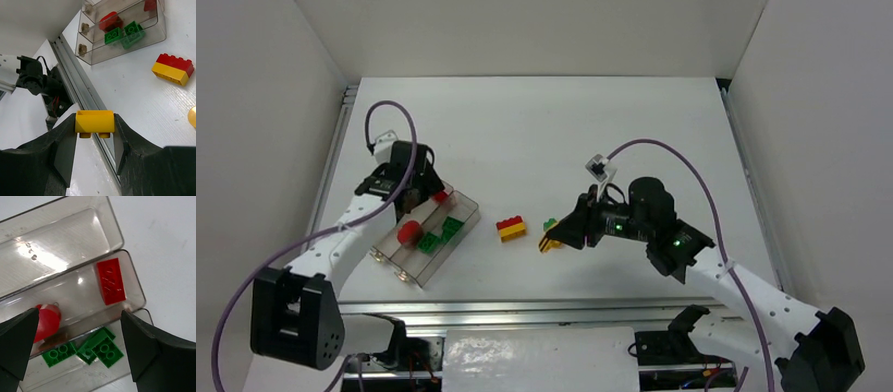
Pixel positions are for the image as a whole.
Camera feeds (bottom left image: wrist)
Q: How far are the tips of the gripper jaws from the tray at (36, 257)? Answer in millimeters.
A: 134
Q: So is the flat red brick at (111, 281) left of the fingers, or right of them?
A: right
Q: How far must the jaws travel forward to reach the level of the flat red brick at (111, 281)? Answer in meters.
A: 0.082
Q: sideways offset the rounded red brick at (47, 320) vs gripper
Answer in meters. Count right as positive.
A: -0.045
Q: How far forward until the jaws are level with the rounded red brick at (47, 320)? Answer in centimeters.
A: 2.8
